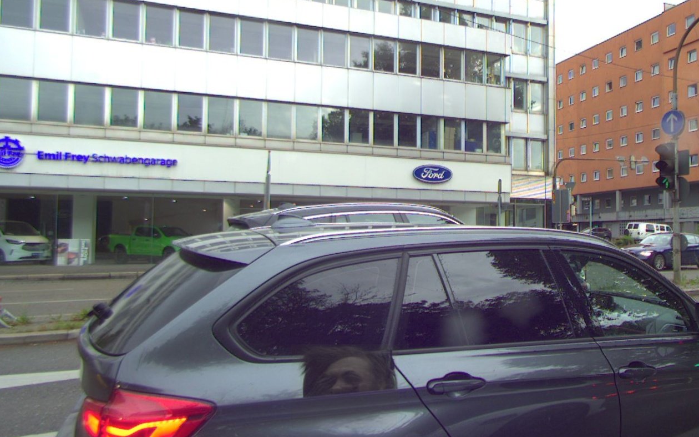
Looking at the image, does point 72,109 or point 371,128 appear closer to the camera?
point 72,109

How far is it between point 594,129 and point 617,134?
15.3 feet

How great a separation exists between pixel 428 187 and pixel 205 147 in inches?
412

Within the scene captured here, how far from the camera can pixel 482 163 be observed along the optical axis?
27.7m

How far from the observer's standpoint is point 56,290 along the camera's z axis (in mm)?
12970

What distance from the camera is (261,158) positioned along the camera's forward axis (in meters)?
24.8

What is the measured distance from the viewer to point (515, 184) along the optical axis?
31887 mm

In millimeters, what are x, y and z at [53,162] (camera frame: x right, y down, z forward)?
(-11376, -2088, 22851)

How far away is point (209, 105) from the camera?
26.6m

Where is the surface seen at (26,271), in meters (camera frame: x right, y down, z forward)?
(-10.40, 1.67, 19.33)

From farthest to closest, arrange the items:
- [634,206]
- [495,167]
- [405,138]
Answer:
[634,206] > [405,138] > [495,167]

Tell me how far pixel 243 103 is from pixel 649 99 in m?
57.8

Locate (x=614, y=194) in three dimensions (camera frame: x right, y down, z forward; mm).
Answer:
(36406, -3089, 70945)

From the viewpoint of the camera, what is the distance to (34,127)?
74.6ft

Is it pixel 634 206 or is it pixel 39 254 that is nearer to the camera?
pixel 39 254

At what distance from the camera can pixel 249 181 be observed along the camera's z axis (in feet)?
81.2

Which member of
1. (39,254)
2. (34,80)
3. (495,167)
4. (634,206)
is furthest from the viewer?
(634,206)

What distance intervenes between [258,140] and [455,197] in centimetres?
993

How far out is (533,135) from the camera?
107 feet

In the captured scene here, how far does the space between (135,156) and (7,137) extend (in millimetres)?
4382

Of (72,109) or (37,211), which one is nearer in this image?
(72,109)

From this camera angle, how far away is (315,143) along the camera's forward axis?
25481 mm

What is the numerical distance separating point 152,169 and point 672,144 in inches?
2382
